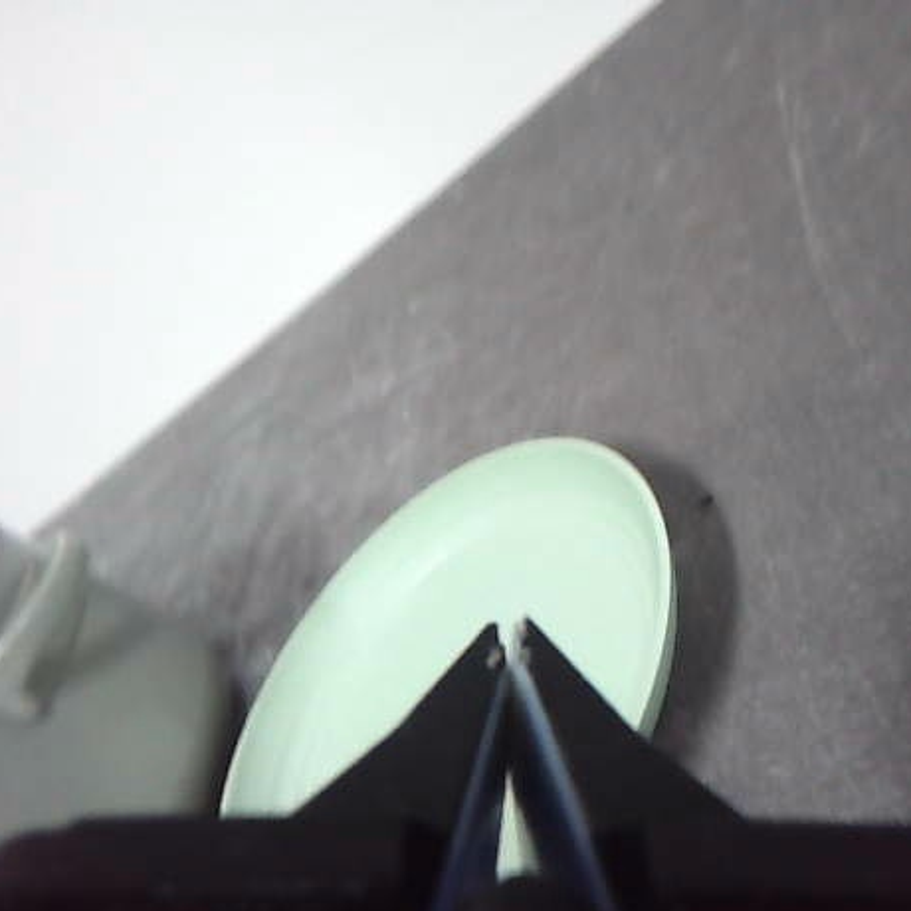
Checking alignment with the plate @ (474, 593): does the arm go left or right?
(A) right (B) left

B

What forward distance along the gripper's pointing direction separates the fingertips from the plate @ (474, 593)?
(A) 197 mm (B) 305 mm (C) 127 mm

A

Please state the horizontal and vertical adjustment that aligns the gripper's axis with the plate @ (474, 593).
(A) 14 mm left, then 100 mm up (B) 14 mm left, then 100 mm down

B

